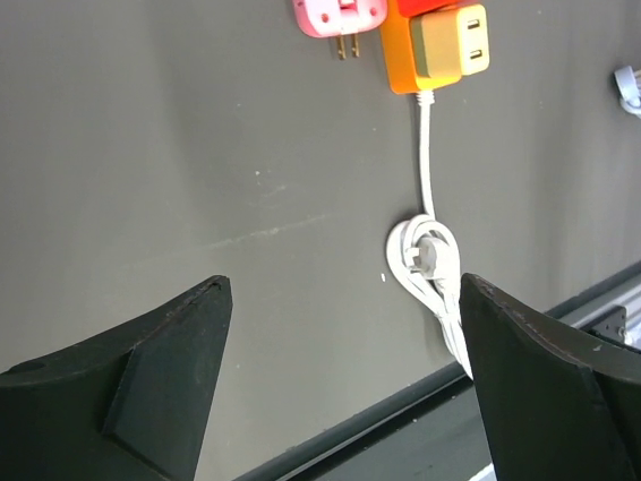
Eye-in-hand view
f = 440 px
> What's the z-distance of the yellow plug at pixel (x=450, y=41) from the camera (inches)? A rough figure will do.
11 inches from the camera.
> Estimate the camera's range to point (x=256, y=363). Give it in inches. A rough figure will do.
Roughly 13 inches from the viewpoint.
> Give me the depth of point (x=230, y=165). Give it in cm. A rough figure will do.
Estimated at 29 centimeters.
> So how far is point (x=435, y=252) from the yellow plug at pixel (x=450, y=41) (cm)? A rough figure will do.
Around 16 centimeters.
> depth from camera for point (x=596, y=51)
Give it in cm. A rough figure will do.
About 46 centimeters.
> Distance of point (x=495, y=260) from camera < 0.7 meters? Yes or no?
yes
